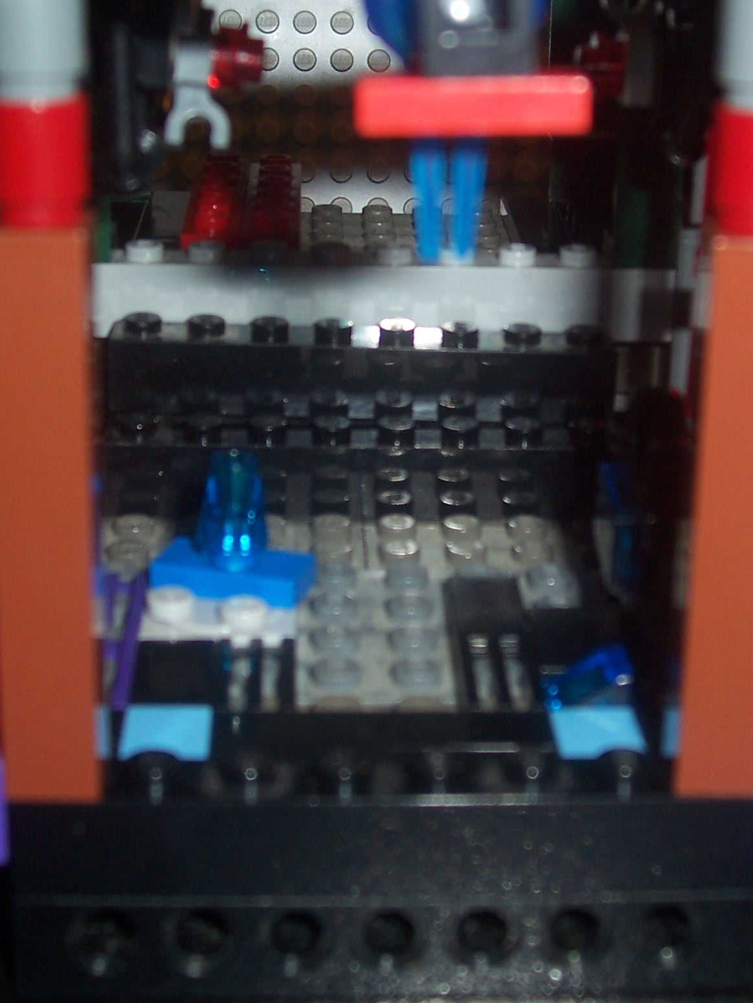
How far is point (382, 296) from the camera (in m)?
0.259
